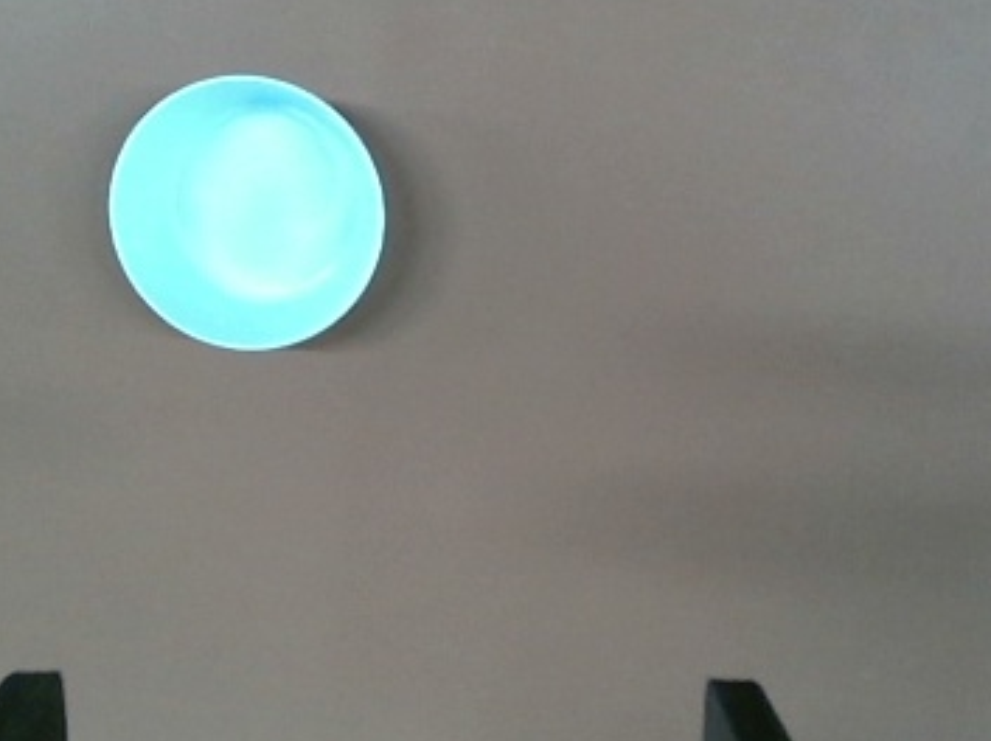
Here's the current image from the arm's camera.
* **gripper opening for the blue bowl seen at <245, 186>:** 11.9 centimetres
